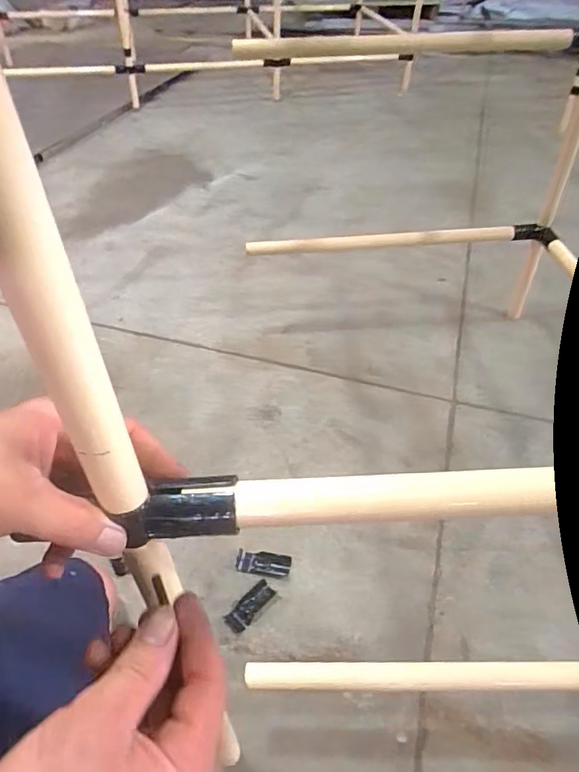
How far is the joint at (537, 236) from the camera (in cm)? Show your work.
Edge pixels: (513, 228), (558, 239)
True size ≈ 10.0 cm
Size in the image = √((558 - 513)² + (239 - 228)²) = 46 px
Focal length ≈ 530 px
Distance from the camera = focal length × true size / size in the image = 530 × 10.0 / 46 = 115.2 cm
